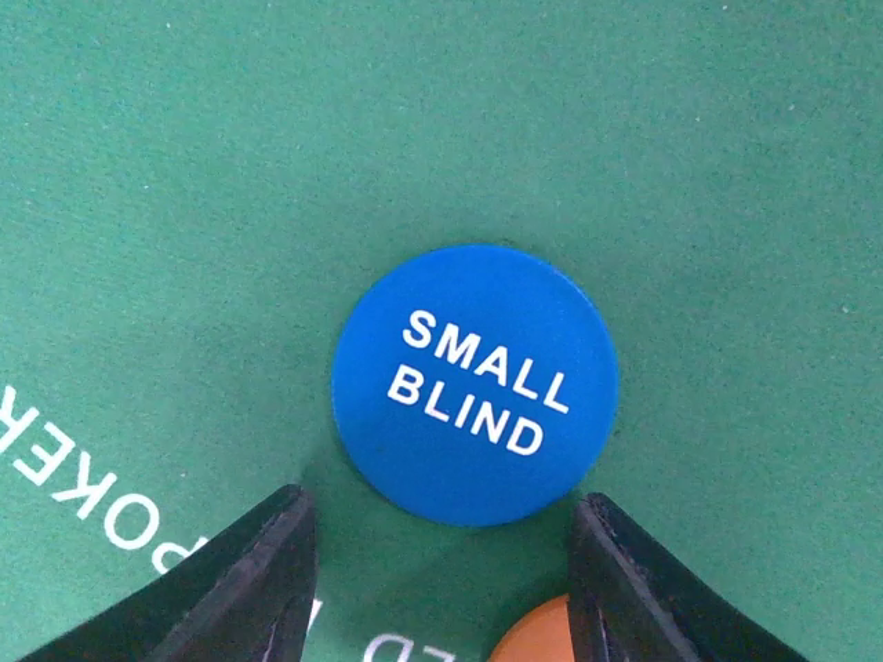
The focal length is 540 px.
- Does a move to the right take the gripper away from the orange disc at (538,637)?
(1) Yes
(2) No
- 2
- Considering the location of the orange disc at (538,637), what displacement along the camera's left/right, up/down and forward/back would the blue disc at (473,379) need to reach it?
(1) 12 mm right / 47 mm up / 5 mm forward
(2) 12 mm right / 47 mm down / 5 mm forward
- 2
